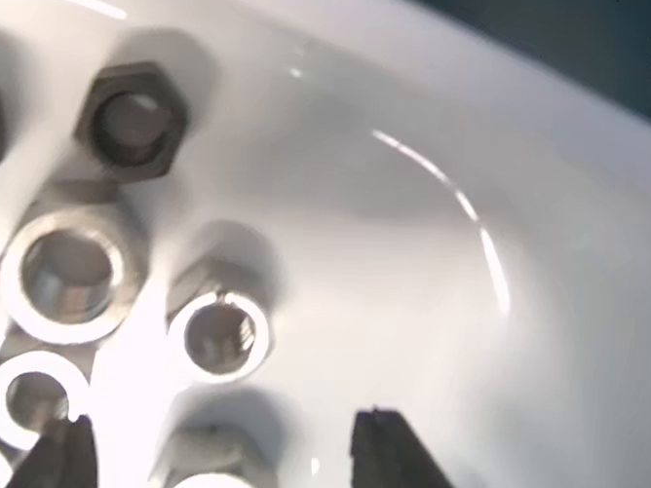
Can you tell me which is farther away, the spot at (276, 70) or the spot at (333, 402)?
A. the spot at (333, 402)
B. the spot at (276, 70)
A
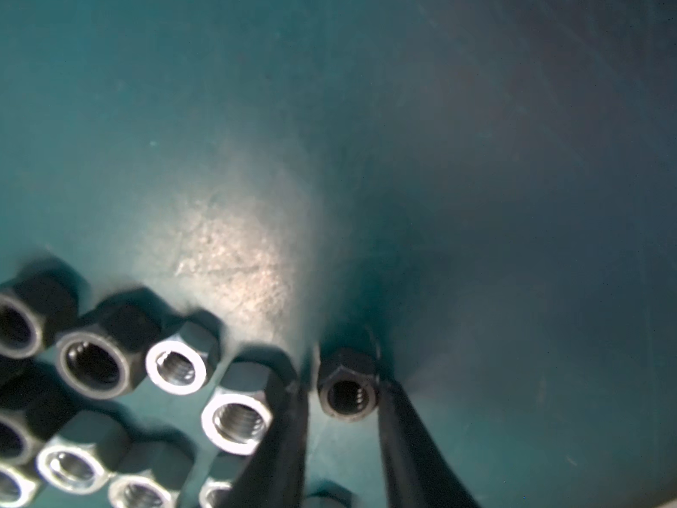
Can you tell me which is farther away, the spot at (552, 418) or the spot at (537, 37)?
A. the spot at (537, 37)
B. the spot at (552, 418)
B
